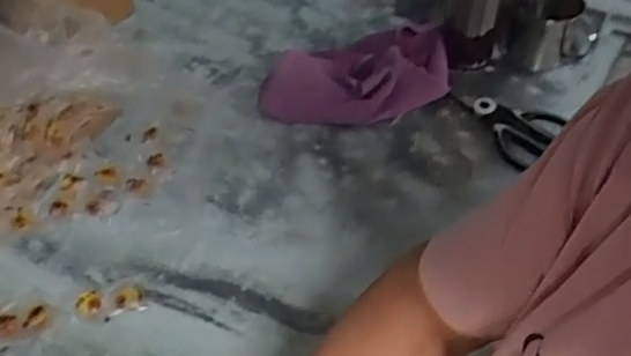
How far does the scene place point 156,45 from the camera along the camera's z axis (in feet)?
2.960

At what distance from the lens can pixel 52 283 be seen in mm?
632

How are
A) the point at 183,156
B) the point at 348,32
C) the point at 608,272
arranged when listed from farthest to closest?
1. the point at 348,32
2. the point at 183,156
3. the point at 608,272

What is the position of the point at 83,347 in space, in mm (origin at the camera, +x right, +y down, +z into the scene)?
(-201, 147, 584)

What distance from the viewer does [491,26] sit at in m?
0.747

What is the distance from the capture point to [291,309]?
0.609 m

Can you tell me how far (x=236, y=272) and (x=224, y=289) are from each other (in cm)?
2.0

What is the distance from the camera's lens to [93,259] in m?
0.647

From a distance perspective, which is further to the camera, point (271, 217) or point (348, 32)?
point (348, 32)

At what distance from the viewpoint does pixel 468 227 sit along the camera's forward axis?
396 millimetres

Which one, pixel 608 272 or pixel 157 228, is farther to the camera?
pixel 157 228

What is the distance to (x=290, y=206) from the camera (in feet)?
2.248

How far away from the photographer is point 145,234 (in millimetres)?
661

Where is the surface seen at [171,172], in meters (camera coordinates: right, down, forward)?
(-0.154, -0.006, 0.721)

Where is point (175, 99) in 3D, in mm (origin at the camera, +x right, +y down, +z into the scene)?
(-156, -87, 748)

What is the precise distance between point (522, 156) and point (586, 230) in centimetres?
41.9

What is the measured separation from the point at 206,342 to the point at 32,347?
0.484ft

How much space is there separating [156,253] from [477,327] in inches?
14.01

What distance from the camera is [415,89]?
762 millimetres

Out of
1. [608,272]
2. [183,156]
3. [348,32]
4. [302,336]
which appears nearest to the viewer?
[608,272]

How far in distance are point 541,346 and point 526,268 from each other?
0.043 m

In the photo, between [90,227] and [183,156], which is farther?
[183,156]

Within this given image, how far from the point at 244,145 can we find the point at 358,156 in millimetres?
126
